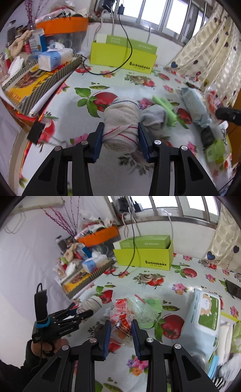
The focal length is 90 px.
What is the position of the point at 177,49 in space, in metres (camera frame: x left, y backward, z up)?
(-0.371, -0.442, 0.329)

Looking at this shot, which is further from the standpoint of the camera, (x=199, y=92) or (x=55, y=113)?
(x=199, y=92)

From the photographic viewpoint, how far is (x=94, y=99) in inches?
8.53

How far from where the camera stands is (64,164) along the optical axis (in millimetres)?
54

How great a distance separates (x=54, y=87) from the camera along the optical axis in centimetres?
22.6

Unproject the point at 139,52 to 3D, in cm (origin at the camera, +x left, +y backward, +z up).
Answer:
(-7.7, -32.6, 19.0)

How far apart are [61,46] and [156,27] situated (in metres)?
0.524

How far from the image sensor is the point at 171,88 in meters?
0.351

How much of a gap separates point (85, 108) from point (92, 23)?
0.506m

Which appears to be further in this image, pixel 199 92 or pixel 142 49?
pixel 142 49

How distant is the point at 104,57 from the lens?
33.6cm

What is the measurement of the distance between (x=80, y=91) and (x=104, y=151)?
0.159 metres

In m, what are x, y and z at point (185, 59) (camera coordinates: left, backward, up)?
(-0.426, -0.446, 0.269)

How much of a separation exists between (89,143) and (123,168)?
9.1cm

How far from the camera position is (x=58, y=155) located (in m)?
0.054

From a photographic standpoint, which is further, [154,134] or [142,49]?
[142,49]

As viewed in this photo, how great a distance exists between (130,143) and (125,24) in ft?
1.861

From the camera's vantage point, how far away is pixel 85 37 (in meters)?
0.441

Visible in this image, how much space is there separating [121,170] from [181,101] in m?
0.319

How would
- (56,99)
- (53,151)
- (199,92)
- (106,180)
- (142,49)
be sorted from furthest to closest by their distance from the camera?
(142,49), (199,92), (56,99), (106,180), (53,151)

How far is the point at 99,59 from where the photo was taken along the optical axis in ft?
1.124

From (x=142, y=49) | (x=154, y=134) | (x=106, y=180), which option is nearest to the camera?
(x=106, y=180)

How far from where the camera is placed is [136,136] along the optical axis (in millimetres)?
97
